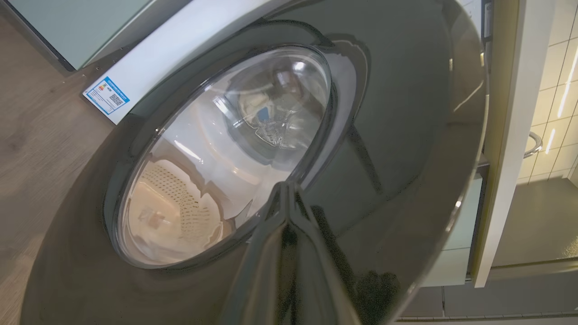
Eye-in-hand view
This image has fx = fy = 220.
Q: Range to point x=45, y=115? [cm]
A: 47.8 centimetres
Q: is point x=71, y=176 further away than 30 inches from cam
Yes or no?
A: no
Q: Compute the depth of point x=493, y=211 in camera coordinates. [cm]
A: 60.7 centimetres
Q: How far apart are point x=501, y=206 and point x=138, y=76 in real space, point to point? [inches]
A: 37.5 inches
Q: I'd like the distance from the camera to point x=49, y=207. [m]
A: 0.443 metres
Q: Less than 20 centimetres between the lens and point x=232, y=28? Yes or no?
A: no
